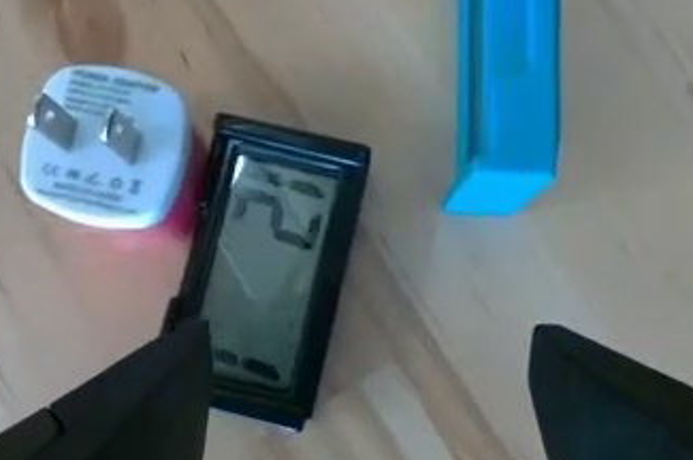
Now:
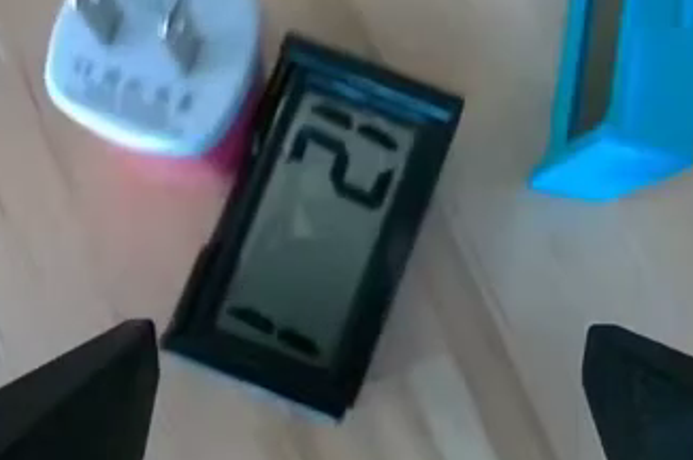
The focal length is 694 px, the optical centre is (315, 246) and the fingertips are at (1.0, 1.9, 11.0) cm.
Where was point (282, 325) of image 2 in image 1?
[245, 357]
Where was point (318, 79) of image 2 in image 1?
[249, 148]
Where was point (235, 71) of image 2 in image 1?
[172, 155]
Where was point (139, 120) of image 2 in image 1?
[101, 205]
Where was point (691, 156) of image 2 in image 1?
[552, 173]
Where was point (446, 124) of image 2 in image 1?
[360, 170]
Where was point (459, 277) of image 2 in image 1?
[394, 297]
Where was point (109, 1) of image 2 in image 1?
[63, 114]
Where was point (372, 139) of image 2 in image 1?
[300, 191]
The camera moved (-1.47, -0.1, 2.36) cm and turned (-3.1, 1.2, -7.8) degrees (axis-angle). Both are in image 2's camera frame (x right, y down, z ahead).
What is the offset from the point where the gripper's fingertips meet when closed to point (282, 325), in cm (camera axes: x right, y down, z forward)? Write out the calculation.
In image 1: (245, 357)
Lens distortion: small
With the camera's turn undone = (245, 357) rotated by (3.1, -1.2, 7.8) degrees = (219, 308)
Disparity in x = 219 - 282 = -63 px
Pixels from centre = 219 - 315 = -96 px
Depth = (focal length * move right - pixels from centre * move ahead) / disparity = (694 * (-1.47) - (-96) * 2.36) / (-63) = (-1020.18 - (-226.56)) / (-63) = -793.62 / (-63) = 12.6 cm
Right of the camera = (x - centre x) * depth / focal length = (282 - 315) * 12.6 / 694 = -0.6 cm
Down from the camera = (y - centre y) * depth / focal length = (325 - 246) * 12.6 / 694 = 1.4 cm
From the fingertips = (right, down, depth) - fingertips = (-0.6, 1.4, 12.6) - (1.0, 1.9, 11.0) = (-1.6, -0.5, 1.6) cm
Would closing now pinch that exact spot? no
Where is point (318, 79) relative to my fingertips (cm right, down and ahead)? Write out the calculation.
In image 1: (249, 148)
Lens distortion: small
With the camera's turn undone = (249, 148) rotated by (3.1, -1.2, 7.8) degrees = (250, 100)
Disparity in x = 250 - 318 = -68 px
Pixels from centre = 250 - 315 = -65 px
Depth = (focal length * move right - pixels from centre * move ahead) / disparity = (694 * (-1.47) - (-65) * 2.36) / (-68) = (-1020.18 - (-153.4)) / (-68) = -866.78 / (-68) = 12.7 cm
Right of the camera = (x - centre x) * depth / focal length = (318 - 315) * 12.7 / 694 = 0.1 cm
Down from the camera = (y - centre y) * depth / focal length = (79 - 246) * 12.7 / 694 = -3.1 cm
From the fingertips = (right, down, depth) - fingertips = (0.1, -3.1, 12.7) - (1.0, 1.9, 11.0) = (-0.9, -5.0, 1.7) cm
Would closing now pinch that exact spot? no
